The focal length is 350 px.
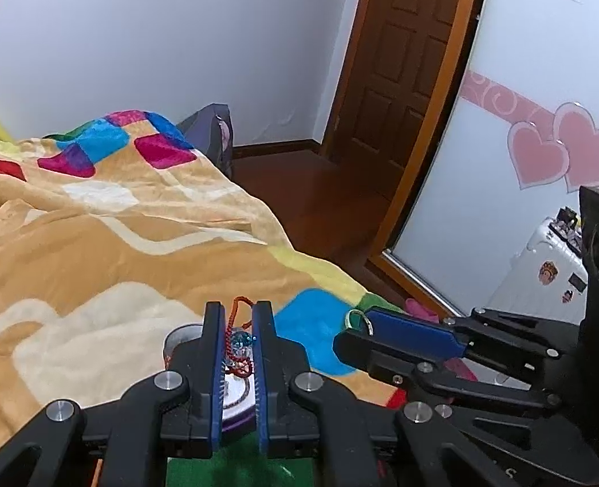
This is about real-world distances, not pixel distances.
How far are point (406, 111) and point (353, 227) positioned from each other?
727 mm

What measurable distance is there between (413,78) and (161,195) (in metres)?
1.622

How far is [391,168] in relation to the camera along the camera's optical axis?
197.8 centimetres

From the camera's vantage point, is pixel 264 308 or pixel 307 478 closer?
pixel 264 308

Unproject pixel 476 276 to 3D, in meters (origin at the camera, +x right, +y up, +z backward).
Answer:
(0.647, -0.124, -1.163)

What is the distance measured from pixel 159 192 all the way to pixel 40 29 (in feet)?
3.243

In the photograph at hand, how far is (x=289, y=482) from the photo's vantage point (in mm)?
208

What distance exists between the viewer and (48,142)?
623mm

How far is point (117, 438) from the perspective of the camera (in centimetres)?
5.5

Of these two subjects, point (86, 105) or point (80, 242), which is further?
point (86, 105)

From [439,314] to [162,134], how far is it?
3.740 feet

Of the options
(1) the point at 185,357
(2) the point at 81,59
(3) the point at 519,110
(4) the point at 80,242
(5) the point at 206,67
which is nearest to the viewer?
(1) the point at 185,357

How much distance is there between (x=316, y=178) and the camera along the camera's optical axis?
2.078 metres

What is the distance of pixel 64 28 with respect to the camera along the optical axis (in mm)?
916

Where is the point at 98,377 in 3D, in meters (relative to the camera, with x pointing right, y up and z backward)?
(-0.157, -0.111, -0.235)

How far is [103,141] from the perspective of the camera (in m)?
0.640

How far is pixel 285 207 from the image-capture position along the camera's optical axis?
171.4 centimetres

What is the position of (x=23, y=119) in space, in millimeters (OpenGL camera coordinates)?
(-1066, 485, -1001)

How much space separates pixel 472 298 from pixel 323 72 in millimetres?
1620

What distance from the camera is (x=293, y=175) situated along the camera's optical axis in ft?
6.611

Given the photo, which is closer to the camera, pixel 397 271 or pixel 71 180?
pixel 71 180

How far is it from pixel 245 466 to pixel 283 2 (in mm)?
1937

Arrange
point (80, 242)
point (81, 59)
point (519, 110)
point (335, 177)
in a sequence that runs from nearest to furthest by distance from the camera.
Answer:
point (80, 242), point (519, 110), point (81, 59), point (335, 177)
